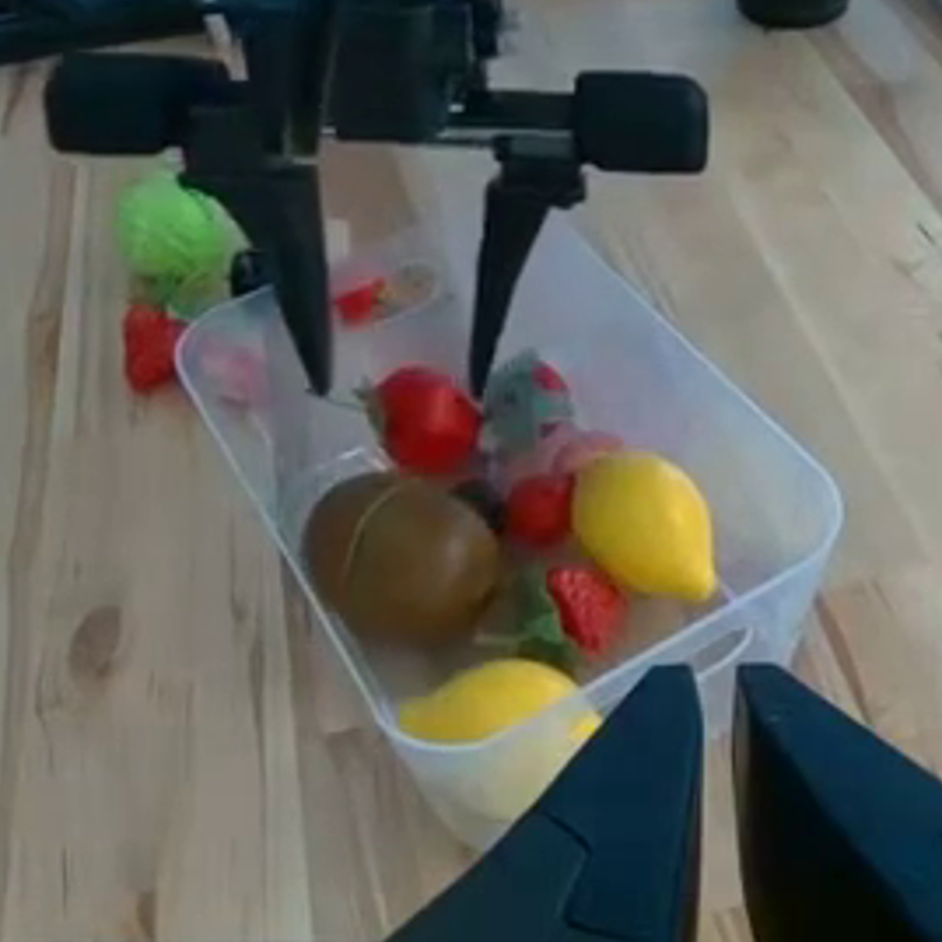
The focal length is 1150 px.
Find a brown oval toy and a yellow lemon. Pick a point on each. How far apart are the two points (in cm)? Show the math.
Brown oval toy: at (397, 548), depth: about 35.4 cm
Yellow lemon: at (639, 502), depth: about 33.1 cm
Gap in the image plane: about 7.6 cm
Depth gap = 35.4 - 33.1 = 2.3 cm
Total distance = sqrt(gap in the image plane^2 + depth gap^2) = sqrt(7.6^2 + 2.3^2) = 7.9 cm
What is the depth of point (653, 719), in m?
0.091
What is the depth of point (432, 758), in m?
0.274
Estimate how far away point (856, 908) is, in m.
0.069
